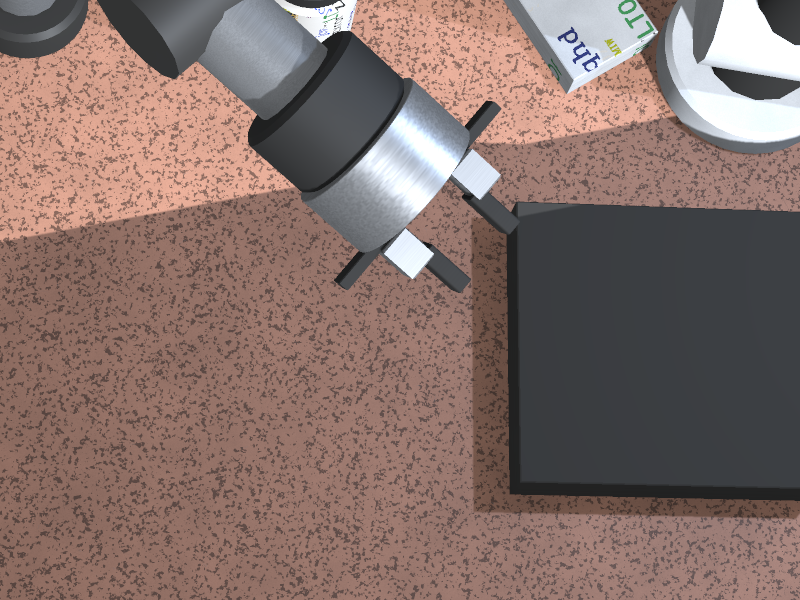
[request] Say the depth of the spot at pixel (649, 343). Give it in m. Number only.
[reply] 1.38
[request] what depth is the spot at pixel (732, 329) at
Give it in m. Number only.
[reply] 1.38
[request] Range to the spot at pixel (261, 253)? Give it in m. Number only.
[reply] 1.41
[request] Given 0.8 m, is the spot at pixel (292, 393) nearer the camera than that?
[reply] no
